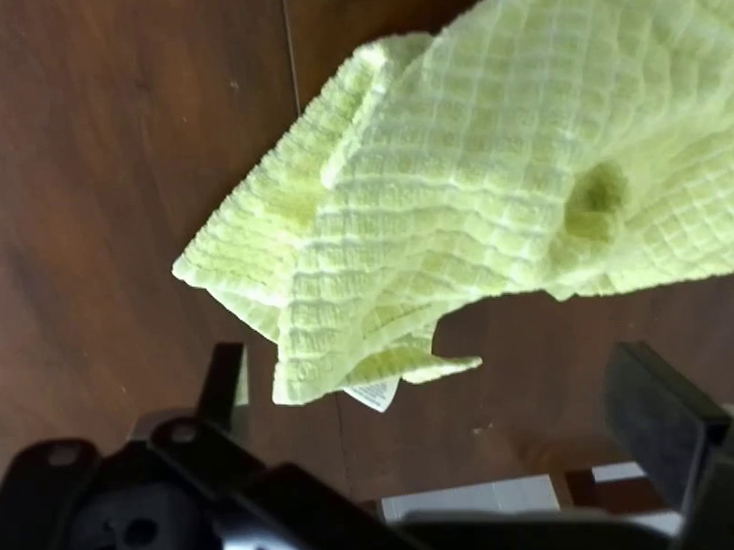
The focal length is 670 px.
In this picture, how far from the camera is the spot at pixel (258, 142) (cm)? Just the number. 30.1
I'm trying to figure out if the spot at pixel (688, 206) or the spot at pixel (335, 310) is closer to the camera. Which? spot at pixel (335, 310)
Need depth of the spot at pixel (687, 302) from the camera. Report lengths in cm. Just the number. 41.9
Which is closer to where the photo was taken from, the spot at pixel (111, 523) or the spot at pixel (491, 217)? spot at pixel (111, 523)
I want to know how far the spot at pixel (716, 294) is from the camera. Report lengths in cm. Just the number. 41.7
